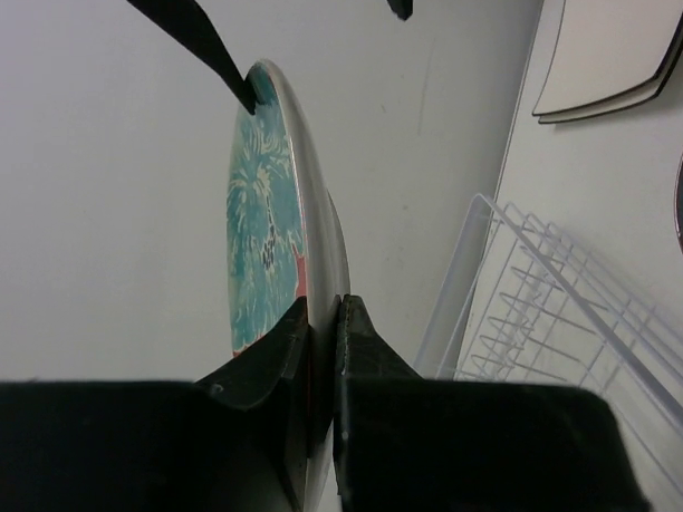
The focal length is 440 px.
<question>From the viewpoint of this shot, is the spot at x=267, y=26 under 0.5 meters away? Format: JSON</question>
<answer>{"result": false}</answer>
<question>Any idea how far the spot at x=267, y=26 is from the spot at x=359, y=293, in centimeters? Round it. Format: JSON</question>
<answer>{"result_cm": 49}</answer>
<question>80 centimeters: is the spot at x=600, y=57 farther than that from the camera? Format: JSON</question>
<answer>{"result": false}</answer>
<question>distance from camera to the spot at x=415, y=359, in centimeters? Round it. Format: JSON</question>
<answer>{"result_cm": 85}</answer>
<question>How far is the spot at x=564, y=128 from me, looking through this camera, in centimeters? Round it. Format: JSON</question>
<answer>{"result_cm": 56}</answer>
